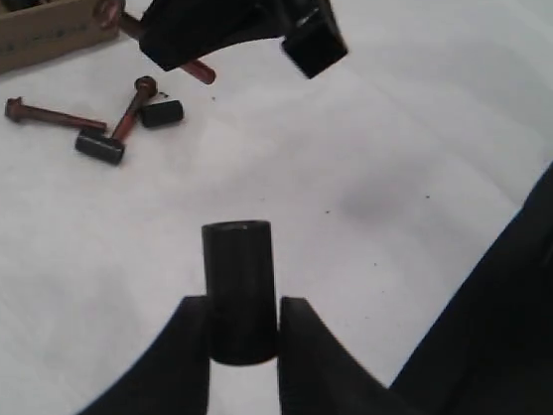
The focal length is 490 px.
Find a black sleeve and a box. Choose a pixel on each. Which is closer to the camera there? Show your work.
Black sleeve: pixel (240, 283), depth ≈ 11.6 cm
Box: pixel (21, 34), depth ≈ 40.3 cm
Comparison: 11.6 < 40.3
Answer: black sleeve
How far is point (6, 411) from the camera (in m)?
0.295
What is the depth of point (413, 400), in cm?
36.1
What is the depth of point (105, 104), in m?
0.438
